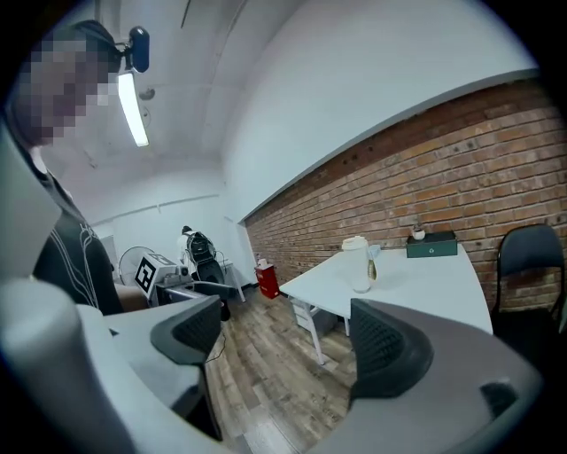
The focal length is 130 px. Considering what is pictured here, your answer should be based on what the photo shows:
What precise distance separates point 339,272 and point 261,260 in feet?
5.293

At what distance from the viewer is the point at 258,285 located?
2.663m

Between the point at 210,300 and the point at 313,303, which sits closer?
the point at 210,300

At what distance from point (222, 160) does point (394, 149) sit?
2.954 metres

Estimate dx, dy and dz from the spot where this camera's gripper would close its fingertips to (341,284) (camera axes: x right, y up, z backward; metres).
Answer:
(0.256, -0.178, -0.420)

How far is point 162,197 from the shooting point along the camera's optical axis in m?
1.933

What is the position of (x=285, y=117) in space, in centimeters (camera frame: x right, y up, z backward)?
(1.6, 93.5, -91.0)

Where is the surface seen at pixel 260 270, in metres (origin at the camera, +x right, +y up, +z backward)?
(-0.372, -0.633, -2.032)

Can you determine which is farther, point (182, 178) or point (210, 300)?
point (182, 178)

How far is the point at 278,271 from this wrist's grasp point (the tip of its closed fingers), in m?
1.919

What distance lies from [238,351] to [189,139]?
3214 millimetres

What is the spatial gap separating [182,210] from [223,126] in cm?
170.3

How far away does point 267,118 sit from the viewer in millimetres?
1093

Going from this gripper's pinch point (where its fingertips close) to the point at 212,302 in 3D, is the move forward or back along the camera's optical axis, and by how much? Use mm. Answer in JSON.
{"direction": "back", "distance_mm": 33}

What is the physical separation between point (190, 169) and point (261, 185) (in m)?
1.944

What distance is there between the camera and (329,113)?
25.13 inches

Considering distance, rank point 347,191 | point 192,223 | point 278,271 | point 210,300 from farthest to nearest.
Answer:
point 192,223 → point 278,271 → point 347,191 → point 210,300

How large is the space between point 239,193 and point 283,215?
1005 mm

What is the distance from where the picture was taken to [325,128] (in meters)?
0.691

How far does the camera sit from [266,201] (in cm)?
158.8

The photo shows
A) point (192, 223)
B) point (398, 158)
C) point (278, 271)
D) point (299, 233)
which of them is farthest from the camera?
point (192, 223)

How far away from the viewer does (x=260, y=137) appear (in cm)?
125.2

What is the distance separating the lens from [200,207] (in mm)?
2329

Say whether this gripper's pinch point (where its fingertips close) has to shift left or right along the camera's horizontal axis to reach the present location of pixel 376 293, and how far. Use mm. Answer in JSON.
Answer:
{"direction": "right", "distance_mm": 321}

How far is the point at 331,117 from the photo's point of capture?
2.081 ft

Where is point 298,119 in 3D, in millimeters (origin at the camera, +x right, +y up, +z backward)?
(107, 832, -826)

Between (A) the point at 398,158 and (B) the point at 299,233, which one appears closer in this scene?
(A) the point at 398,158
